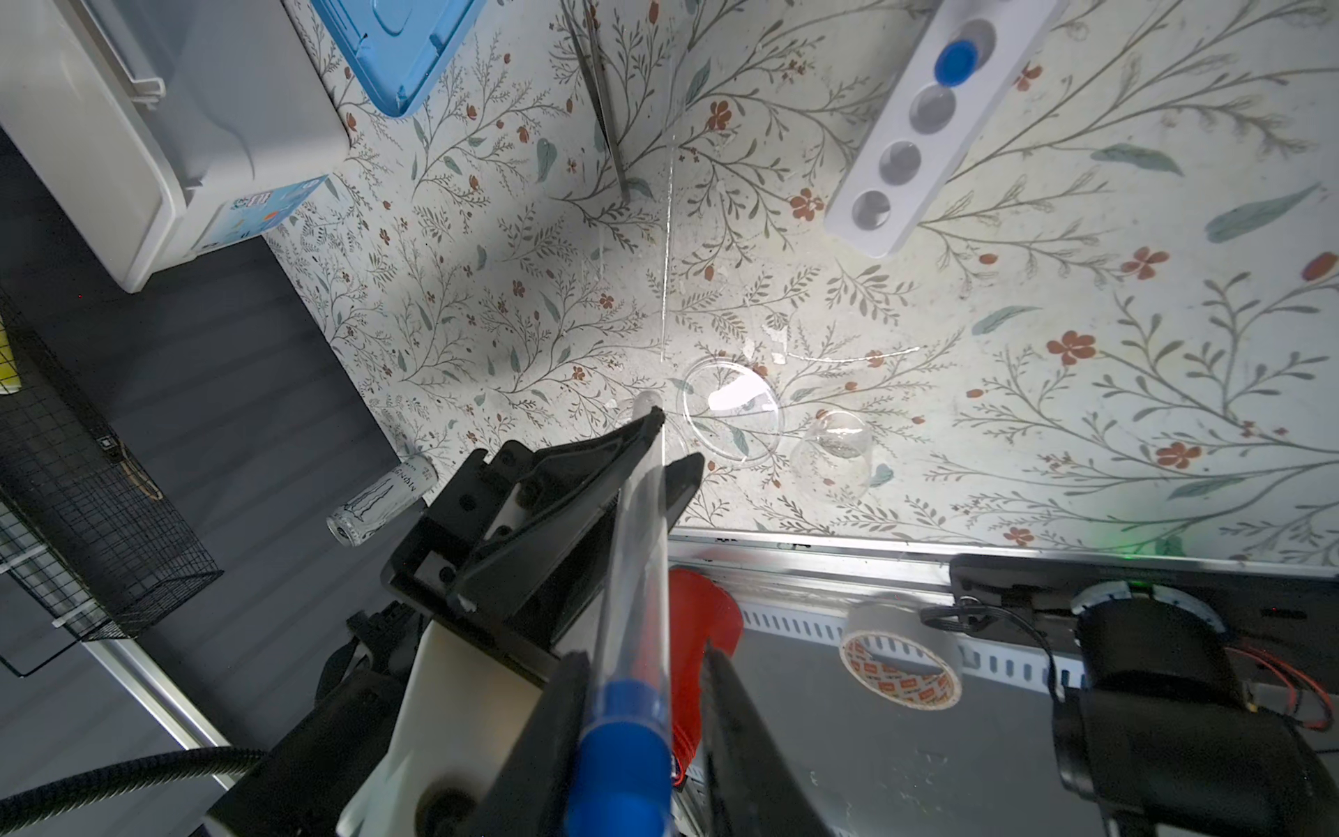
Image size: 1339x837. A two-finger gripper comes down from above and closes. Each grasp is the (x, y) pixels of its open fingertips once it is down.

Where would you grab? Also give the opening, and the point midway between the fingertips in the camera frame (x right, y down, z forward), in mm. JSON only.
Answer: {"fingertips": [[911, 603], [967, 686]], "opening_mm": 86, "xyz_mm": [242, 182, 384]}

